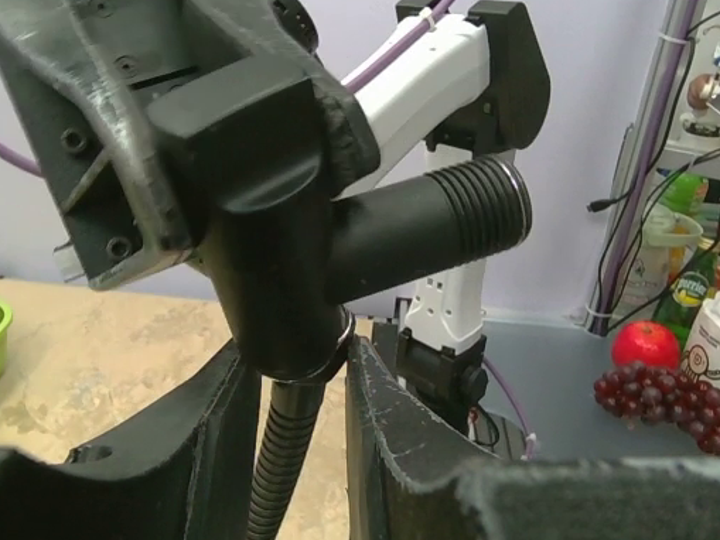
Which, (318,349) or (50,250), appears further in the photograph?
(50,250)

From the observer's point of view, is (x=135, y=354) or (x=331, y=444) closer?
(x=331, y=444)

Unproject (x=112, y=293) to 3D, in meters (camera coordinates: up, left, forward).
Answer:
(-0.037, 0.394, 0.858)

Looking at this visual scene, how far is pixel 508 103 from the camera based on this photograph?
400 millimetres

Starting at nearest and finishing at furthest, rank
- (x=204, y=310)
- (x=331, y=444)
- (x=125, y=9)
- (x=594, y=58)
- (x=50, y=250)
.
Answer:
(x=125, y=9)
(x=331, y=444)
(x=594, y=58)
(x=204, y=310)
(x=50, y=250)

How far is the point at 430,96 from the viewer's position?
1.165 ft

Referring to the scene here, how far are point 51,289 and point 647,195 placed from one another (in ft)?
2.951

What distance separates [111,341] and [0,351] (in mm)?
139

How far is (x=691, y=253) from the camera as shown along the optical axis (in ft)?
2.663

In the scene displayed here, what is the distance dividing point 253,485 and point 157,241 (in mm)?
88

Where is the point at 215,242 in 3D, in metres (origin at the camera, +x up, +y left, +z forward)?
(0.004, 0.022, 0.082)

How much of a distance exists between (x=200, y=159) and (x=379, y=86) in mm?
283

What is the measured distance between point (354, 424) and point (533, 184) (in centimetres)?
74.2

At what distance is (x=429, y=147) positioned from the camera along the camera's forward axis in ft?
1.509

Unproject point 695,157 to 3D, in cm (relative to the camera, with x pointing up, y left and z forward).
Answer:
(14.8, -44.1, 73.8)

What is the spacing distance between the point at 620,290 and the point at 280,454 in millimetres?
793

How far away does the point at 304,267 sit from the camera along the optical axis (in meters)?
0.091

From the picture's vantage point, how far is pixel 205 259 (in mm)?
88

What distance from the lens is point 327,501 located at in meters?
0.550

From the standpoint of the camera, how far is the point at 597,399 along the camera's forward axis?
0.683 metres

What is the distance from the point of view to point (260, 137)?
0.251ft

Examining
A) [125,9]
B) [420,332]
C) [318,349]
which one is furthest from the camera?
[420,332]

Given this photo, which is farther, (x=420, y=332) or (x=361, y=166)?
(x=420, y=332)
